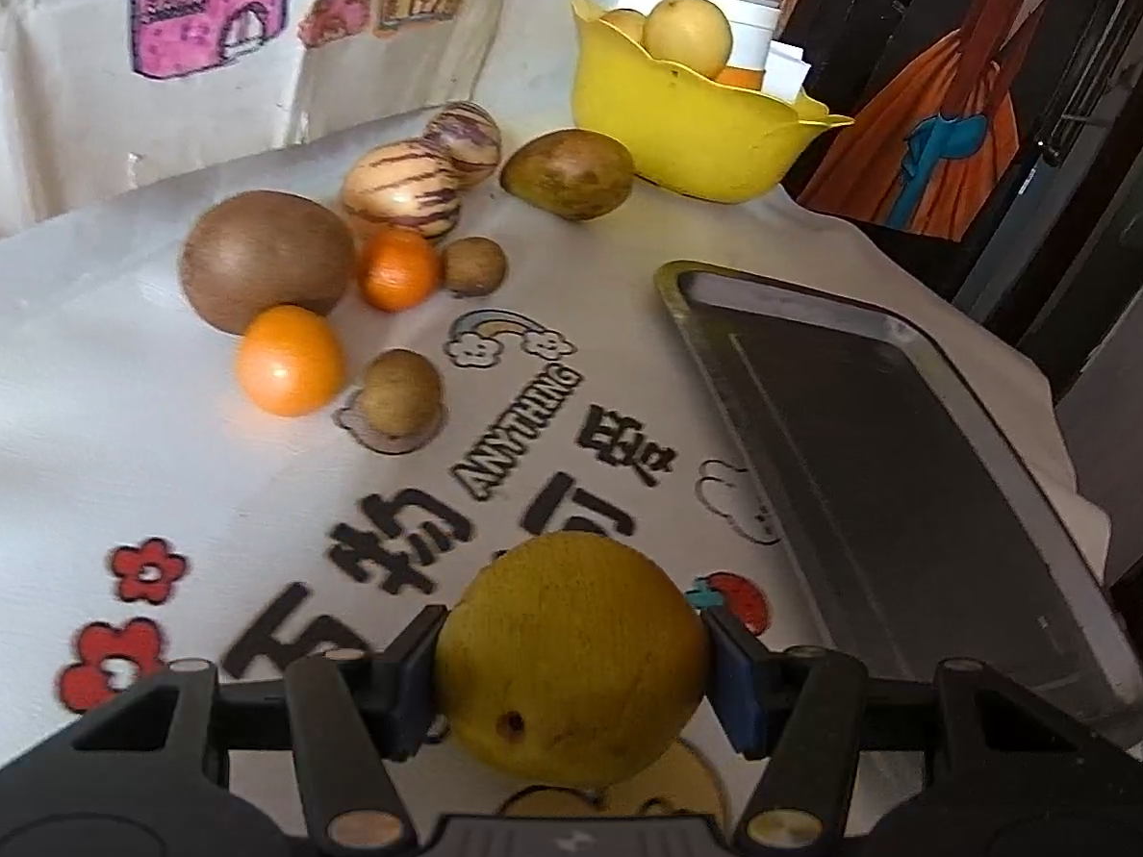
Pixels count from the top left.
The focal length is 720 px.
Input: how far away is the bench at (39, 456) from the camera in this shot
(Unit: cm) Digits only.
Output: 16.4
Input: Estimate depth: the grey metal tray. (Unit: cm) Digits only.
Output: 32.1
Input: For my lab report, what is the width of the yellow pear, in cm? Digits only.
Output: 4.6
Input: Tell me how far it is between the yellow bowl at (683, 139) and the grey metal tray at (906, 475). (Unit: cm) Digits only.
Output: 25.9
